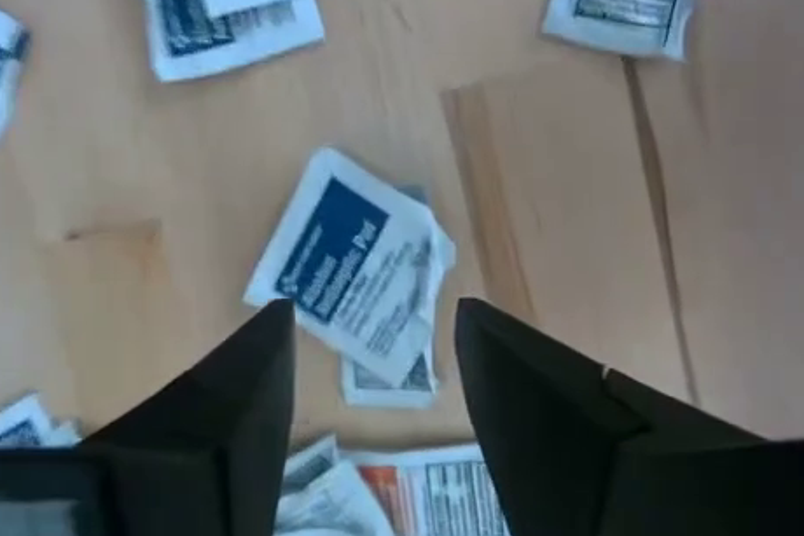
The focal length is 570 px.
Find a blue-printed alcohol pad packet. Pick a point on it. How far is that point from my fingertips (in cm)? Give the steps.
Where the fingertips would meet: pixel (389, 333), depth ≈ 10.9 cm
Blue-printed alcohol pad packet: pixel (359, 254), depth ≈ 16.9 cm
Ahead = object depth − fingertip depth = 16.9 − 10.9 = 6.0 cm
Right of the fingertips ≈ -0.3 cm
Down from the fingertips ≈ -1.3 cm
Total distance = √(ahead² + right² + down²) = √(6.0² + (-0.3)² + (-1.3)²) = 6.1 cm
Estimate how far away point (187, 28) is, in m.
0.160
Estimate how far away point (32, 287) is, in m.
0.202
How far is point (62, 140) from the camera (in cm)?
18.5
